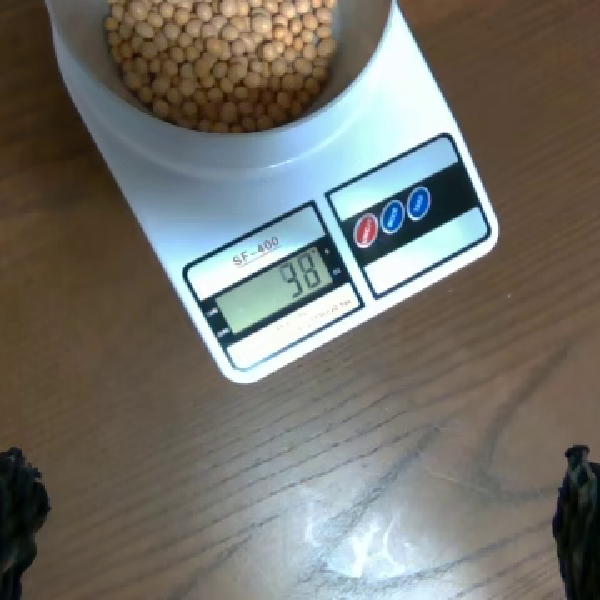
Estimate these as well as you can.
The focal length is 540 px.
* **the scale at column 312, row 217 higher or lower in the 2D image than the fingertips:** Higher.
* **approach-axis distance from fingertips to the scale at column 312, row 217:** 17 centimetres.
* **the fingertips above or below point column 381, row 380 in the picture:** Below.
